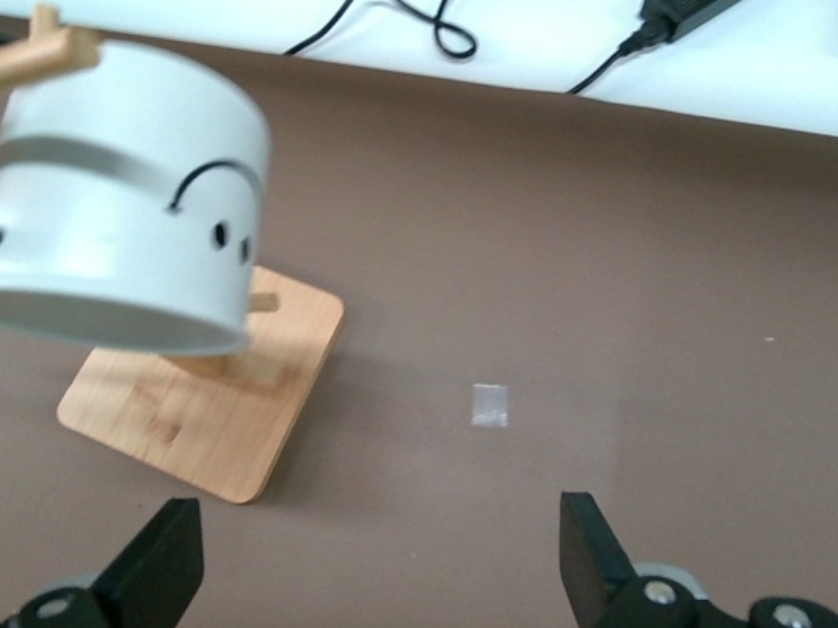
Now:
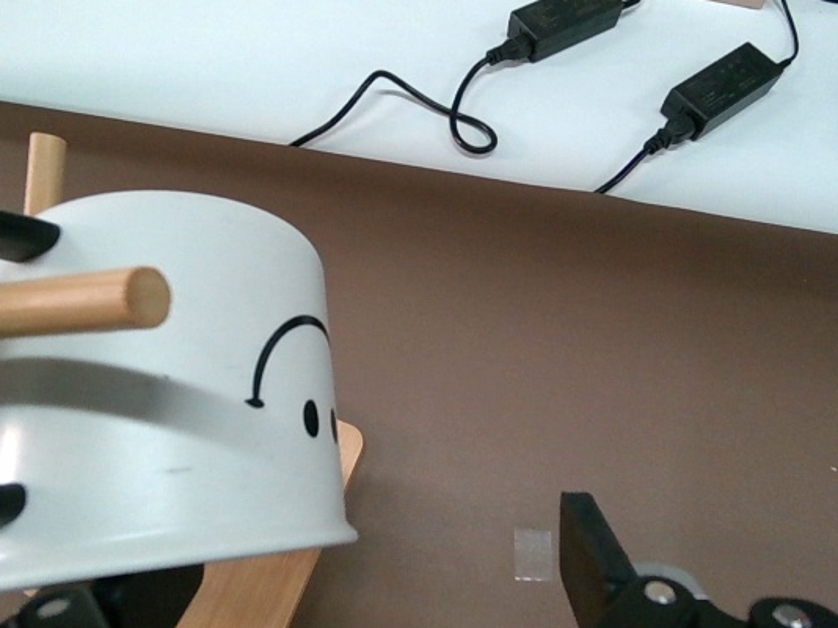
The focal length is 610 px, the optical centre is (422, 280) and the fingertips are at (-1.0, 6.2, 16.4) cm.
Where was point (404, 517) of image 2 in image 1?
[377, 373]
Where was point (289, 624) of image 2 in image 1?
[278, 455]
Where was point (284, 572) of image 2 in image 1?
[274, 414]
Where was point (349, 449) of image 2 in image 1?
[329, 314]
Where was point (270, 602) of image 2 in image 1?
[262, 435]
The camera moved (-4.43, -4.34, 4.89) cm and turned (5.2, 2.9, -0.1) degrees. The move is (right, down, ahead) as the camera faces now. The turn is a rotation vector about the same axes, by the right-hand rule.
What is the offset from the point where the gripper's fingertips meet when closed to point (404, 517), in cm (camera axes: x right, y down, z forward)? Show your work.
Match in image 1: (377, 373)
Lens distortion: small
Without the rotation = (377, 373) rotated by (-5.2, -2.9, 0.1) degrees = (344, 431)
Shift in y = 431 - 517 = -86 px
Pixels from centre = 431 - 280 = 151 px
Depth = (focal length * move down - pixels from centre * move ahead) / shift = (610 * (-4.34) - 151 * 4.89) / (-86) = (-2647.4 - 738.39) / (-86) = -3385.79 / (-86) = 39.4 cm
Right of the camera = (x - centre x) * depth / focal length = (404 - 422) * 39.4 / 610 = -1.2 cm
Down from the camera = (y - centre y) * depth / focal length = (517 - 280) * 39.4 / 610 = 15.3 cm
From the fingertips = (right, down, depth) - fingertips = (-1.2, 15.3, 39.4) - (-1.0, 6.2, 16.4) = (-0.2, 9.1, 23.0) cm
Between the fingers? no
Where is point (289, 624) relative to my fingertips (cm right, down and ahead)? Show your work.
Match in image 1: (278, 455)
Lens distortion: small
Without the rotation = (278, 455) rotated by (-5.2, -2.9, 0.1) degrees = (240, 519)
Shift in y = 519 - 624 = -105 px
Pixels from centre = 519 - 280 = 239 px
Depth = (focal length * move down - pixels from centre * move ahead) / shift = (610 * (-4.34) - 239 * 4.89) / (-105) = (-2647.4 - 1168.71) / (-105) = -3816.11 / (-105) = 36.3 cm
Right of the camera ≈ -8.0 cm
Down from the camera ≈ 20.6 cm
From the fingertips = (right, down, depth) - fingertips = (-8.0, 20.6, 36.3) - (-1.0, 6.2, 16.4) = (-7.0, 14.4, 19.9) cm
Between the fingers? no
